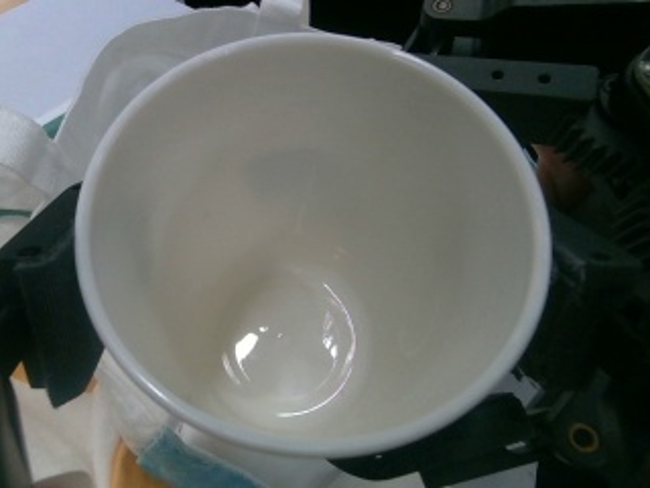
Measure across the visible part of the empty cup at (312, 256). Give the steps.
Physical size ≈ 7.6 cm
Edges: (85, 304), (545, 208)
Size in the image = sqrt((545 - 85)^2 + (304 - 208)^2) = 470 px
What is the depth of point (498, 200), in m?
0.080
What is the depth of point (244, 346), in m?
0.131
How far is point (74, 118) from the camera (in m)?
0.196
